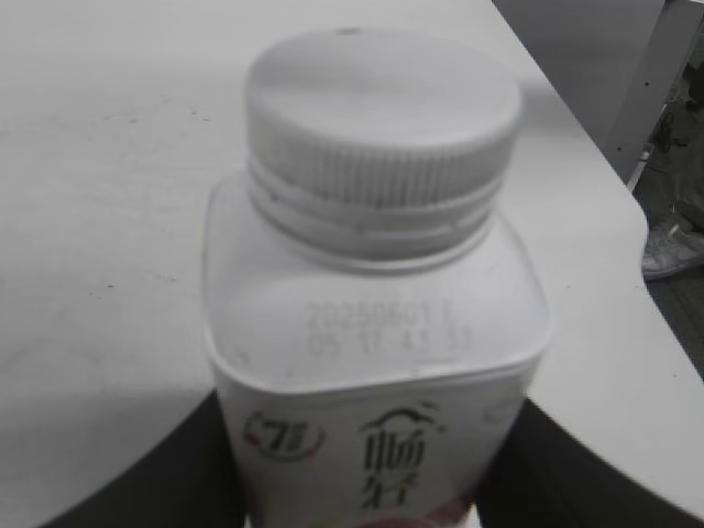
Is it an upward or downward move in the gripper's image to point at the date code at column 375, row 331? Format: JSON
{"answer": "up"}
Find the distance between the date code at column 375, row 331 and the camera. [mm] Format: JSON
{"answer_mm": 73}
